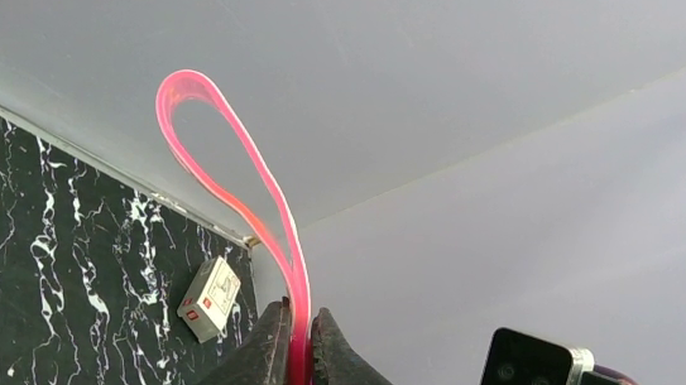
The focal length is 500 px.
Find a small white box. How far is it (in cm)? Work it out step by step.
Position in the image: (207, 303)
Edge pixels: (190, 288), (231, 310)
Apparent size = √((231 - 190)² + (310 - 288)²) = 47 px
Real size ≈ 6.2 cm
Depth = focal length × real size / apparent size = 500 × 6.2 / 47 = 66.0 cm
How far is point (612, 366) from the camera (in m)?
0.602
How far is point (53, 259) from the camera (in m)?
0.481
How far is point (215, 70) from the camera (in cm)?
54.6
